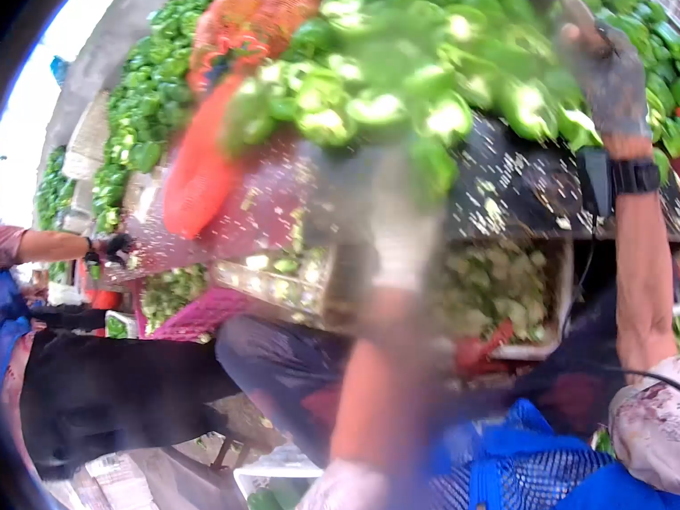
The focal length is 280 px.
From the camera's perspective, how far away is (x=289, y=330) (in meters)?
0.42

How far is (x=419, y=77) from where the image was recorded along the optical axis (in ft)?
1.12

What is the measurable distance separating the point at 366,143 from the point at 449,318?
34.9 cm

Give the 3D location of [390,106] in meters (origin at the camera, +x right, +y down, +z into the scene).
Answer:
(0.068, -0.230, 0.377)

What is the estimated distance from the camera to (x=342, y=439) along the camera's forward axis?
0.821 ft

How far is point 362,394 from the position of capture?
275 mm

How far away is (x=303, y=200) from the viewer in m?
0.45

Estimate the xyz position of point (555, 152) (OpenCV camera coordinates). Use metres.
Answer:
(0.322, -0.167, 0.306)

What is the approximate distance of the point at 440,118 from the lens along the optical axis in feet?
1.11

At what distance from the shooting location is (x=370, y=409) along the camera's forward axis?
0.26 meters

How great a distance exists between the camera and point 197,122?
0.51m

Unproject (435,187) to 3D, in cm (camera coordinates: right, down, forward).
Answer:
(11.3, -8.3, 31.1)

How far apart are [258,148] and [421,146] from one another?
341 mm

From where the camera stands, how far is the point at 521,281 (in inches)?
17.57
